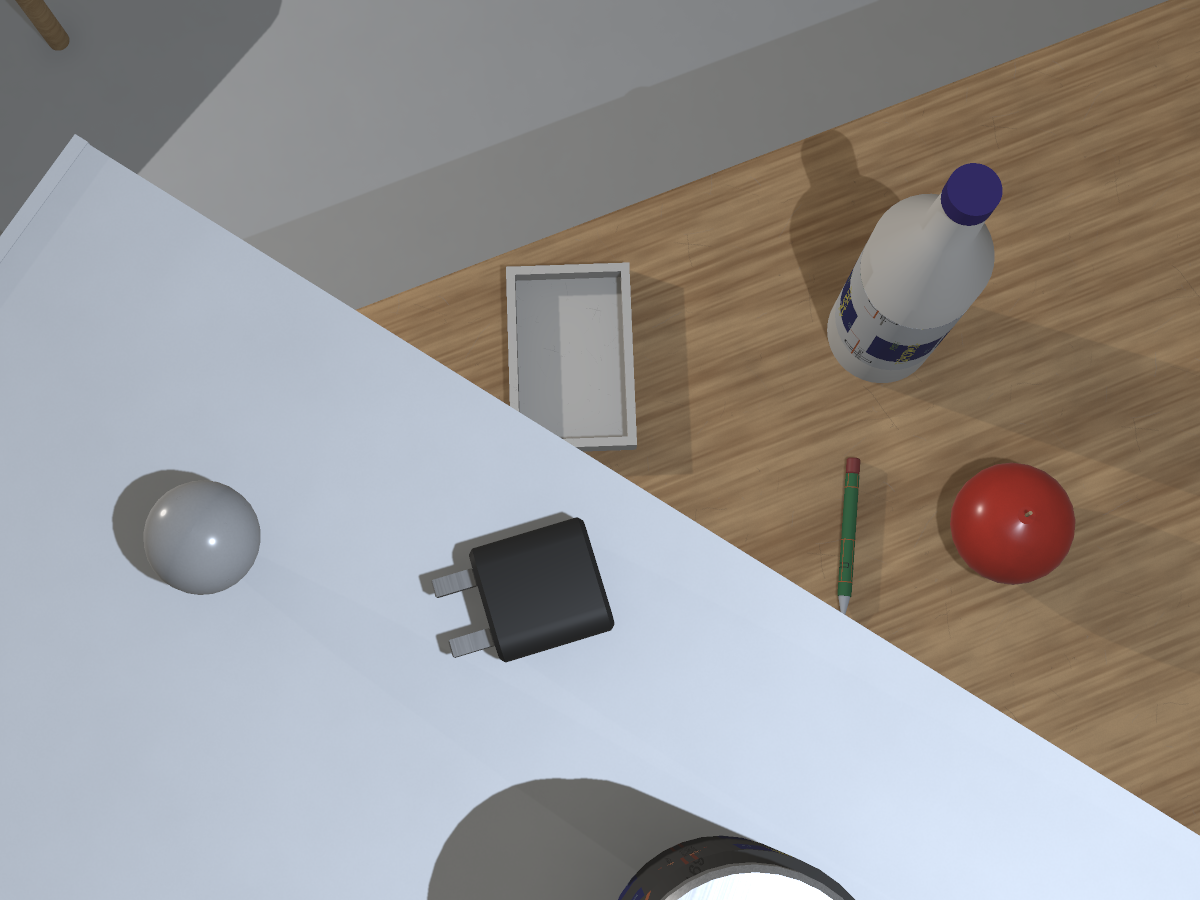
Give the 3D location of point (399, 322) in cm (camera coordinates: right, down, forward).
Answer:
(-14.3, -9.1, 120.6)

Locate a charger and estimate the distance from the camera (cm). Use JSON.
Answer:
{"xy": [533, 592], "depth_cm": 58.6}

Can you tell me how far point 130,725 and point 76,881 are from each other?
0.183 ft

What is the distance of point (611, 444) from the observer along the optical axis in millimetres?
1172

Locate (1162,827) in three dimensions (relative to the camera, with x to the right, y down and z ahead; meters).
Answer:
(0.197, 0.132, 0.591)

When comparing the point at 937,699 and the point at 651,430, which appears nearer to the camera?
the point at 937,699

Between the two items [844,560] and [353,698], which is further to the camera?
[844,560]

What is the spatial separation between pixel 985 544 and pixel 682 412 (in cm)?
23.0

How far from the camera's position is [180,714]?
23.45 inches

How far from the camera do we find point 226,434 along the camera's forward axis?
615 millimetres

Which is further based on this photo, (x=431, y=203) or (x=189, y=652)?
(x=431, y=203)

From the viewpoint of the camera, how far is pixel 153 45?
2196 millimetres

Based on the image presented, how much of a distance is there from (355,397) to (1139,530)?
73.6 centimetres

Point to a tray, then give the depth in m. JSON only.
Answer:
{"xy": [573, 352], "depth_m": 1.199}

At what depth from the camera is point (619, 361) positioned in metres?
1.198

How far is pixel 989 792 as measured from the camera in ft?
1.944

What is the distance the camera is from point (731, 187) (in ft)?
4.022

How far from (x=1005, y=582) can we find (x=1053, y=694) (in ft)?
0.302

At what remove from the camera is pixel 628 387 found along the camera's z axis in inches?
46.43
